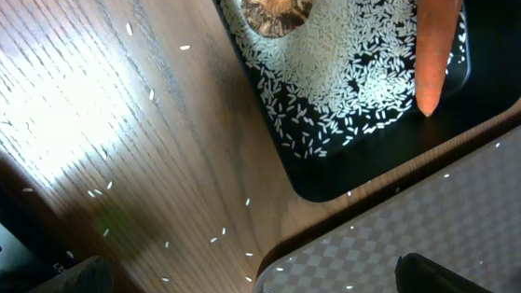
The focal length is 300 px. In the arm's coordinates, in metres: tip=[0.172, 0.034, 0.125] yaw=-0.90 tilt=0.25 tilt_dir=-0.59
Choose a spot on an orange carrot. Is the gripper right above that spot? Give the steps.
Orange carrot: pixel (438, 51)
Going straight down, the gripper lands at: (209, 142)
Error right in the picture ≈ 0.156 m
Error up in the picture ≈ 0.064 m
Picture right, in the arm's axes = (cos(yaw), sin(yaw)) = (cos(-0.90), sin(-0.90)) = (0.622, -0.783)
Picture up, in the arm's axes = (-sin(yaw), cos(yaw)) = (0.783, 0.622)
Move = error right × picture right + error up × picture up = 0.156 × (0.622, -0.783) + 0.064 × (0.783, 0.622) = (0.147, -0.082) m
New position = tip + move = (0.172, 0.034) + (0.147, -0.082) = (0.319, -0.048) m
Length of the move = √(0.147² + (-0.082)²) = 0.168 m
Lined up (within 0.02 m)? 0.168 ≥ 0.02, so no
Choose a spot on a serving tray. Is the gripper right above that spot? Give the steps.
Serving tray: pixel (420, 230)
Going straight down, the gripper lands at: (209, 142)
Error right in the picture ≈ 0.199 m
Error up in the picture ≈ -0.099 m
Picture right, in the arm's axes = (cos(yaw), sin(yaw)) = (cos(-0.90), sin(-0.90)) = (0.622, -0.783)
Picture up, in the arm's axes = (-sin(yaw), cos(yaw)) = (0.783, 0.622)
Move = error right × picture right + error up × picture up = 0.199 × (0.622, -0.783) + (-0.099) × (0.783, 0.622) = (0.046, -0.217) m
New position = tip + move = (0.172, 0.034) + (0.046, -0.217) = (0.218, -0.183) m
Length of the move = √(0.046² + (-0.217)²) = 0.222 m
Lined up (within 0.02 m)? 0.222 ≥ 0.02, so no
